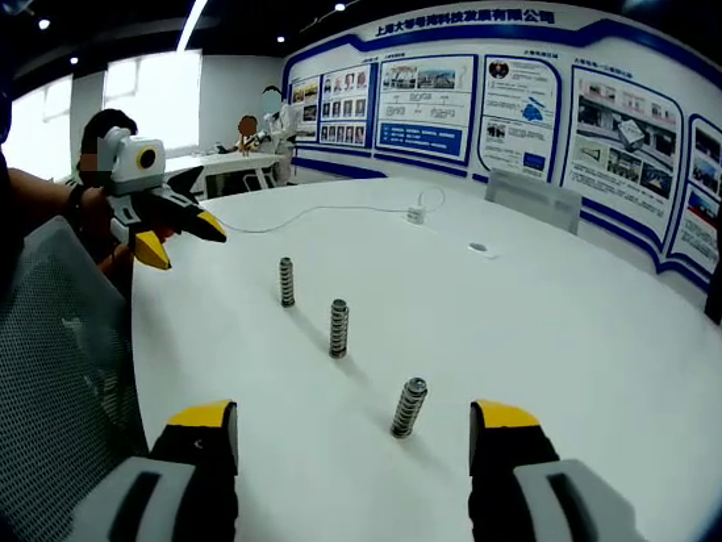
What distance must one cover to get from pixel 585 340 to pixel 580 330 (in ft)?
0.067

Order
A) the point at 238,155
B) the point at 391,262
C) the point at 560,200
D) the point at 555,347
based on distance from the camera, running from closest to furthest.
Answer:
the point at 555,347, the point at 391,262, the point at 560,200, the point at 238,155

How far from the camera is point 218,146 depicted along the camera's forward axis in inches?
116.55

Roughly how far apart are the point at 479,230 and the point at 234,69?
16.005ft

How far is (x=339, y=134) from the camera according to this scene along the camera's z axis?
3.336 metres

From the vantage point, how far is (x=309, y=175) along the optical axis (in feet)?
13.436

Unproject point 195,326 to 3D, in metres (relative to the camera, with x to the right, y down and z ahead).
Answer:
(-0.182, 0.061, 0.263)

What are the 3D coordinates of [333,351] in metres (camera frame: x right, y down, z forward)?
(-0.025, 0.075, 0.249)

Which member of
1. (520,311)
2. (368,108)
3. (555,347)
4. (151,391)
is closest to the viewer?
(151,391)

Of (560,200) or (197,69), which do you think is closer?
(560,200)

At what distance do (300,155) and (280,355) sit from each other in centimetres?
448.9

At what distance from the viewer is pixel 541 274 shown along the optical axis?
17.94 inches

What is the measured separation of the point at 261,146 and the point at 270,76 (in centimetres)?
263.8

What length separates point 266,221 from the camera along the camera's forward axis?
1.894ft

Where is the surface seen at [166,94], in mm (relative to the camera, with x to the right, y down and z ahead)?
(-2939, -2723, 2793)

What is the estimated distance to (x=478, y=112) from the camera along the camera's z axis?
1896mm

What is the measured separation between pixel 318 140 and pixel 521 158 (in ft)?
9.409

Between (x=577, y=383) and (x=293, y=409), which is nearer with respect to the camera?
(x=293, y=409)

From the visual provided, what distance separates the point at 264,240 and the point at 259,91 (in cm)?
481.9

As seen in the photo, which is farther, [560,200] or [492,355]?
[560,200]

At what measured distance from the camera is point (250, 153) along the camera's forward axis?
98.54 inches

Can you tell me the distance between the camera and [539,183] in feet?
3.030

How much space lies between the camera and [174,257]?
0.405 m
